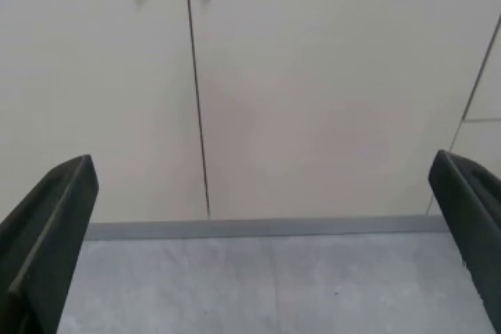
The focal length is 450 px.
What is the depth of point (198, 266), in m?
0.93
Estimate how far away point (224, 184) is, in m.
0.81
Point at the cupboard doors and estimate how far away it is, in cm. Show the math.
Position in the image: (347, 57)
Opposite edges: (199, 75), (476, 75)
Size in pixels = 476 − 199 = 277 px
Physical size ≈ 41.1 cm
Distance from the camera = focal length × physical size ÷ size in pixels = 450 × 41.1 ÷ 277 = 66.8 cm
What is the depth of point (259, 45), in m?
0.62
